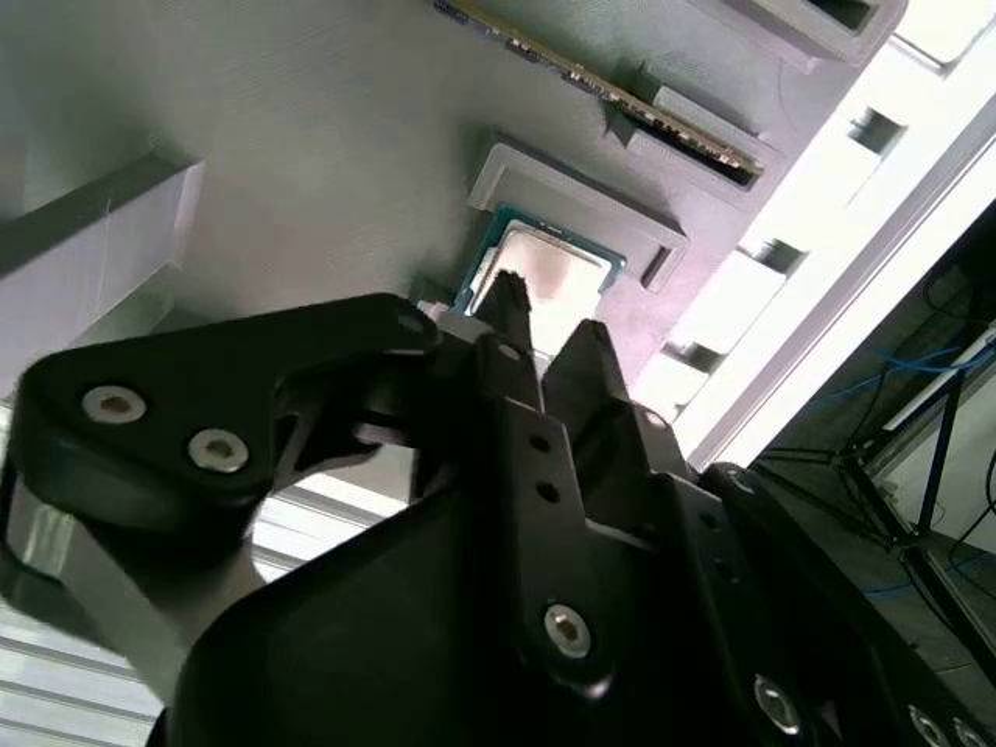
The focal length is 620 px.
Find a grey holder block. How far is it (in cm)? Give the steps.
Location: (520, 178)
Edges: (481, 168), (679, 259)
Span in pixels = √((679 − 481)² + (259 − 168)²) = 218 px
Real span ≈ 5.7 cm
Distance = focal length × real span / span in pixels = 620 × 5.7 / 218 = 16.2 cm
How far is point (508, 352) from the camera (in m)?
0.119
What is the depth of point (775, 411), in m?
0.214
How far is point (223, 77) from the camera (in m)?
0.152
